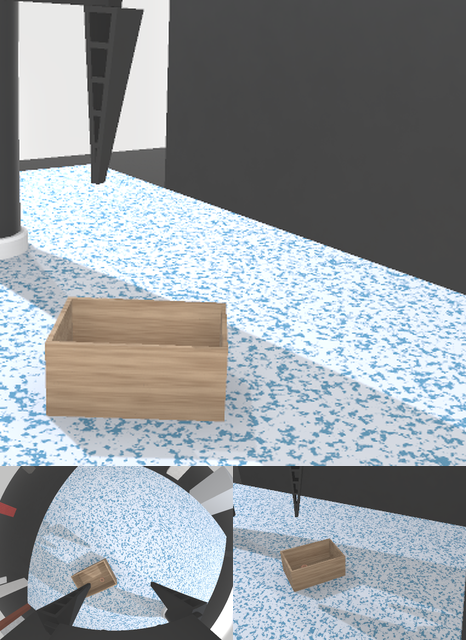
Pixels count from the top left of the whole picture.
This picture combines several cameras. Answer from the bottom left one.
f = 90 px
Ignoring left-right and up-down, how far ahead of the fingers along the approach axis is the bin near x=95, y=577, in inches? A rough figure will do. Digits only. 6
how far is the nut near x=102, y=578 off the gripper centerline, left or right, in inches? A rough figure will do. 2 to the left
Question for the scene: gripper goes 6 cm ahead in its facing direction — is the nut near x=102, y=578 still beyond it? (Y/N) Y
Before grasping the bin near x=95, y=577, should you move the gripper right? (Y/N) N
